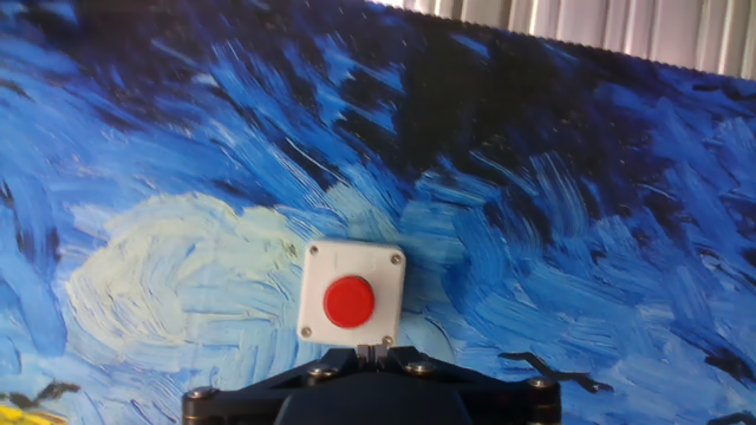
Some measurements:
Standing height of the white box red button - 0.093 meters
